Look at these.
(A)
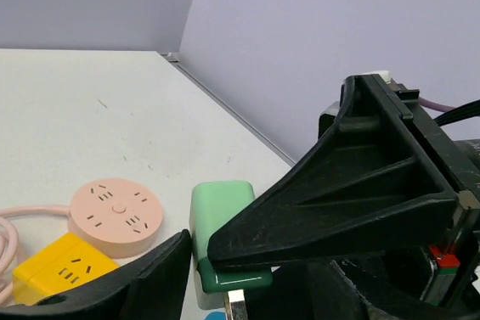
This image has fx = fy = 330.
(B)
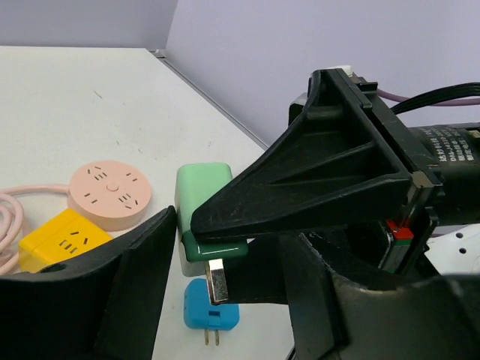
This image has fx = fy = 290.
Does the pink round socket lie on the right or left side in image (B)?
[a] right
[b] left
[b] left
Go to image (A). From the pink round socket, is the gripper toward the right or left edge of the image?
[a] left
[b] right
[b] right
